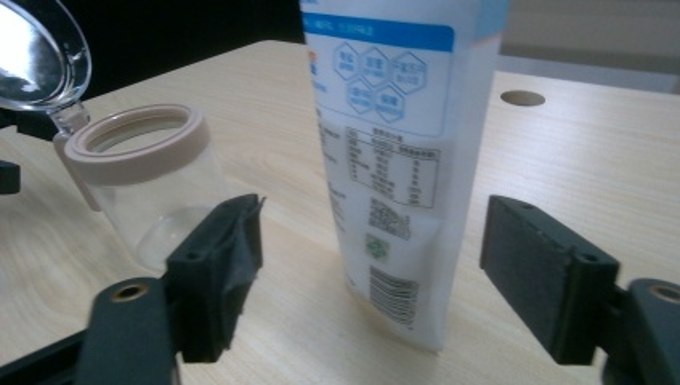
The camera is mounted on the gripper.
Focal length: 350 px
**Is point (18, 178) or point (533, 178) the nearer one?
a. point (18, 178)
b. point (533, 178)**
a

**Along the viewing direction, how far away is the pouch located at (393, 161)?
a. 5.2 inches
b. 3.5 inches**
a

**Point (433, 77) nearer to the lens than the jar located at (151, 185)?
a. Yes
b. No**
a

